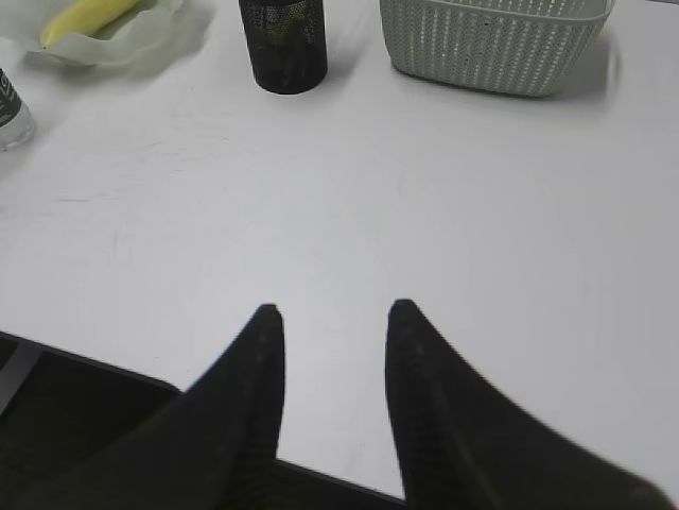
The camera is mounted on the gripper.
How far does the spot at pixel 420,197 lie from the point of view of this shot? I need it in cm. roughly 42.5 centimetres
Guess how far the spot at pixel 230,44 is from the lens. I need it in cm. roughly 55.8 centimetres
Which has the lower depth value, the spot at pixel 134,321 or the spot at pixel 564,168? the spot at pixel 134,321
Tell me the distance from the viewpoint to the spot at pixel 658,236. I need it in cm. roughly 39.4 centimetres
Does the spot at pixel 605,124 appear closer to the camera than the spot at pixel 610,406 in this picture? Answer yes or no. no
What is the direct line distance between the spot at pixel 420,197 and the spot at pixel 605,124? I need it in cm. roughly 18.7 centimetres
